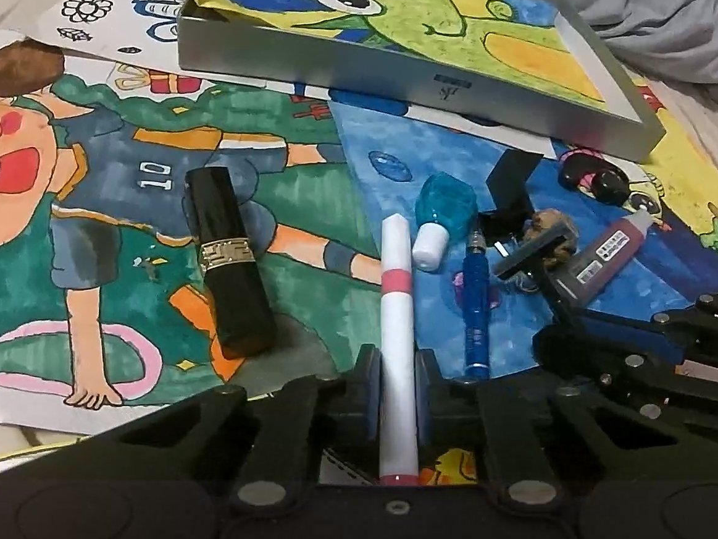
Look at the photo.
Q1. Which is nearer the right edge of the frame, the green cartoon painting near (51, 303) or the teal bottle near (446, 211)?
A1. the teal bottle

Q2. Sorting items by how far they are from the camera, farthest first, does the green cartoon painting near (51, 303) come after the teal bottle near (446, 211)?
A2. yes

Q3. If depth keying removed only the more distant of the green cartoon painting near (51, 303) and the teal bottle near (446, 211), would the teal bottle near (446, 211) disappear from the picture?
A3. yes

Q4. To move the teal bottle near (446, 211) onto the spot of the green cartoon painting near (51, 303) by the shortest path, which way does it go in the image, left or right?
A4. left

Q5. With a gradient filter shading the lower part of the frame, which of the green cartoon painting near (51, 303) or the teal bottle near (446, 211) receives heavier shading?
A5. the green cartoon painting

